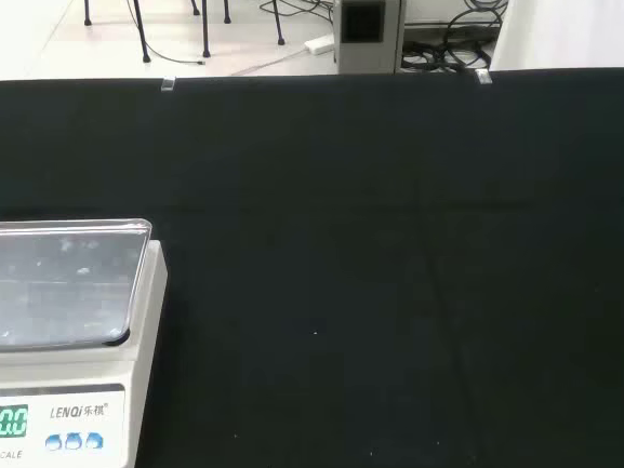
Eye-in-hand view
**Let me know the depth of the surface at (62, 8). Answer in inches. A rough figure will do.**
123 in.

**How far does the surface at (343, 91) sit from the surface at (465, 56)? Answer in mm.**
1737 mm.

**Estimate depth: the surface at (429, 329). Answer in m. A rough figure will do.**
0.66 m.

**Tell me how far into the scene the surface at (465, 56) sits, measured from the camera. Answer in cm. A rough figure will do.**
260 cm.

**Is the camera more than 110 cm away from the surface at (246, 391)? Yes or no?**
No.

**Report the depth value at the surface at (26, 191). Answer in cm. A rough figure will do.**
82 cm.

